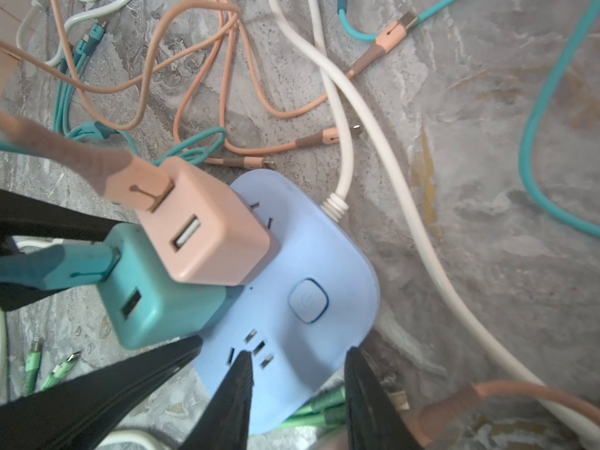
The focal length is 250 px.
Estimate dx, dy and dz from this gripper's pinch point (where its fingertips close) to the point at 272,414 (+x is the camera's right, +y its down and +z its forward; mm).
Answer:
(-8, 28, 14)

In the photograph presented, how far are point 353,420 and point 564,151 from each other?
0.135 m

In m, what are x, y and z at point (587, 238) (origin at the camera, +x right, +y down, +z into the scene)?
(0.116, 0.005, 0.106)

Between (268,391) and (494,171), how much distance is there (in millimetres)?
140

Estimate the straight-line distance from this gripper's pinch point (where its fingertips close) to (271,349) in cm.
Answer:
2.0

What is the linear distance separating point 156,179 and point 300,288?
2.69 inches

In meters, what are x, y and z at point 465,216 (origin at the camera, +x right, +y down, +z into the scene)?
(0.078, -0.004, 0.122)

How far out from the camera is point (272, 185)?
119 mm

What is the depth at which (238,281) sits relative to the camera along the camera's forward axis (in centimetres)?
10.5

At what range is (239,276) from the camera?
10.2cm

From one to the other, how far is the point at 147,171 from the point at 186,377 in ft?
0.461

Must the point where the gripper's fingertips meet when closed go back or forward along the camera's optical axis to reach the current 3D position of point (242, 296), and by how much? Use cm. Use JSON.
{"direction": "forward", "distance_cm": 2.5}

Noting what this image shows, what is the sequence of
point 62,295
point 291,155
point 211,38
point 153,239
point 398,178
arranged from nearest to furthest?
1. point 153,239
2. point 398,178
3. point 291,155
4. point 211,38
5. point 62,295

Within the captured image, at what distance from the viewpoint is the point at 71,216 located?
108 mm

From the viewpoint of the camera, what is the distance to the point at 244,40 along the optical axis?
0.604 ft

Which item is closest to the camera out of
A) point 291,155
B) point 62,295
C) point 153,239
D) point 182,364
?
point 153,239

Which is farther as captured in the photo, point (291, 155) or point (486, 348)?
point (291, 155)

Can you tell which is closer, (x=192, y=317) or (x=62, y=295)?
(x=192, y=317)

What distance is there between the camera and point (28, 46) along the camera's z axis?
324 millimetres

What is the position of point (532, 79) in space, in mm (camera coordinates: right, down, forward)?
(108, -64, 120)

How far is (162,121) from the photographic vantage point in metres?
0.207

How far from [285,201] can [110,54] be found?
27.9cm

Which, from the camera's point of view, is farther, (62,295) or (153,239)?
(62,295)

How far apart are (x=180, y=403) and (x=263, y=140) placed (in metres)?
0.169

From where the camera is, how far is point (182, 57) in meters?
0.209

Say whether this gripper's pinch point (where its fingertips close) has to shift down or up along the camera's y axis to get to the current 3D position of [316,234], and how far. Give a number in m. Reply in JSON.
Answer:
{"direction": "up", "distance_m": 0.045}

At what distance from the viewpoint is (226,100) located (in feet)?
0.608
